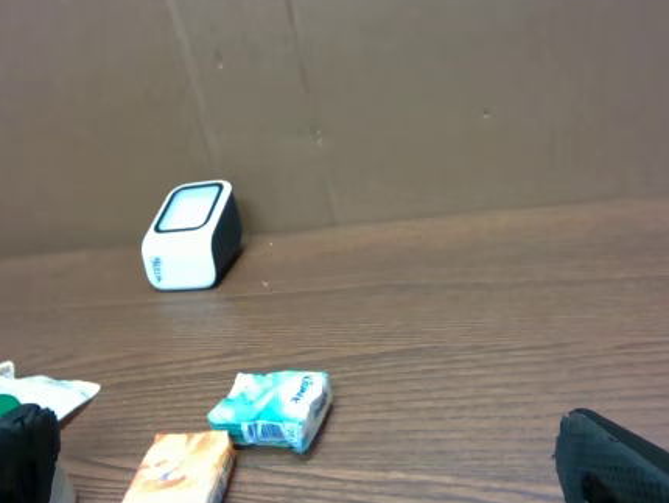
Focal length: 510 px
What is the longest measurement of the green Kleenex pack seen at (271, 411)?
Answer: approximately 0.075 m
Let's figure out how wide the green Kleenex pack seen at (271, 411) is.
Answer: approximately 0.048 m
How far is the green Kleenex pack seen at (271, 411) from where the picture was taken?
Answer: approximately 0.326 m
